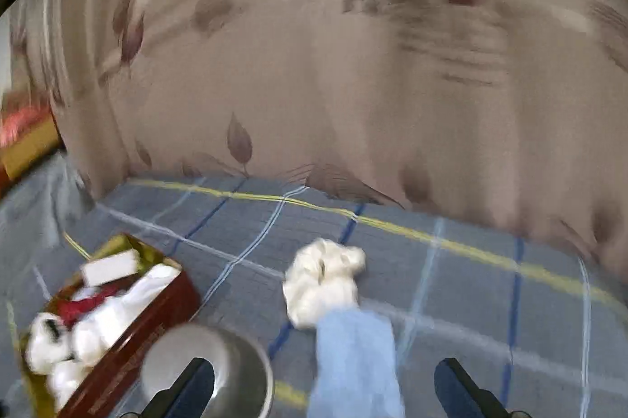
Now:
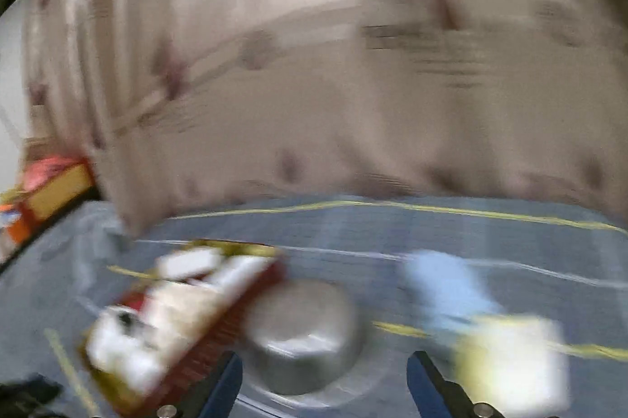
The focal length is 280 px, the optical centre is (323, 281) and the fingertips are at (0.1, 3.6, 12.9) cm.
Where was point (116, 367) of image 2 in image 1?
[48, 374]
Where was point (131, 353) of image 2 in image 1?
[57, 365]
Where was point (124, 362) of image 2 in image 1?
[52, 373]
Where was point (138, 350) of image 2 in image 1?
[64, 362]
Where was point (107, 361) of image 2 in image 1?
[40, 367]
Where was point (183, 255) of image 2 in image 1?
[105, 258]
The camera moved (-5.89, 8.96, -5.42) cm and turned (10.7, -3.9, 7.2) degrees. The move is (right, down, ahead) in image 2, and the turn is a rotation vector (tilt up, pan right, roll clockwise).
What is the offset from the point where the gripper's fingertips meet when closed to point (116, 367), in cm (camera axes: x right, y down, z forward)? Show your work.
Same point in image 1: (48, 374)
Lens distortion: too large to triangulate
Depth by eye: about 23.0 cm
Right of the camera: about -22.4 cm
Down from the camera: about 9.3 cm
Offset = (right, down, depth) - fingertips = (-22.4, 9.3, 23.0) - (0.1, 3.6, 12.9) = (-22.5, 5.7, 10.1) cm
Between the fingers? no
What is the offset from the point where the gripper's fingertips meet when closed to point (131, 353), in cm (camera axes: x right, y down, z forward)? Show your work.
Same point in image 1: (57, 365)
Lens distortion: too large to triangulate
Depth by eye: about 23.7 cm
Right of the camera: about -20.2 cm
Down from the camera: about 7.6 cm
Offset = (right, down, depth) - fingertips = (-20.2, 7.6, 23.7) - (0.1, 3.6, 12.9) = (-20.3, 4.0, 10.8) cm
Between the fingers? no
